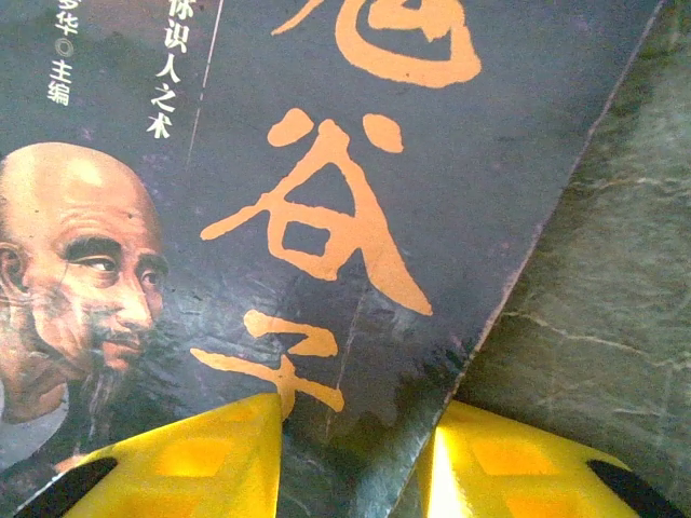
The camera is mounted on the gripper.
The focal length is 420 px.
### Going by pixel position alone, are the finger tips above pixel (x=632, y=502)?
Yep

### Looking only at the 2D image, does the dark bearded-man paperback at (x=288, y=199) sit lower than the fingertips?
Nope

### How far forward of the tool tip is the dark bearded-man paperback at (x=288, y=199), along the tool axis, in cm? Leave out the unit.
1.4

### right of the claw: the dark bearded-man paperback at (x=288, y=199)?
Nope

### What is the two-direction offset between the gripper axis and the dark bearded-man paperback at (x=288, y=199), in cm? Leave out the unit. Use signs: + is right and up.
-1.3, 4.5

